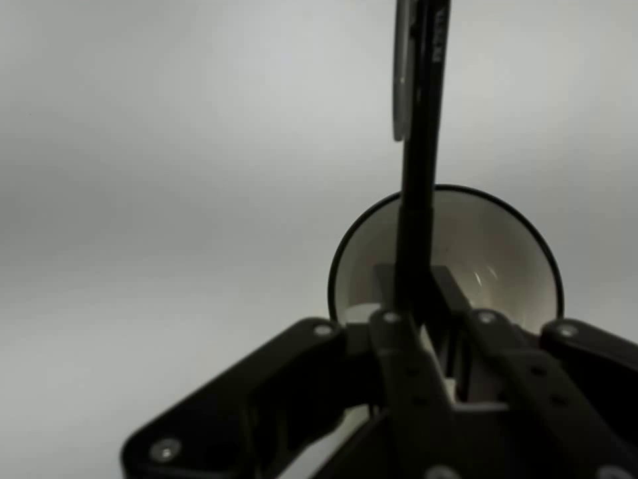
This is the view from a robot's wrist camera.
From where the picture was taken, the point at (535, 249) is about 207 millimetres away.
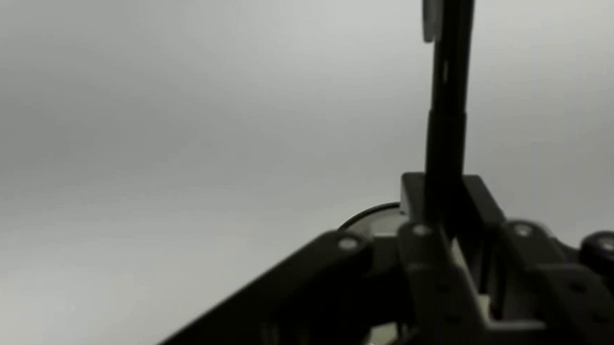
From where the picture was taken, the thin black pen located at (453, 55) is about 139 millimetres away.
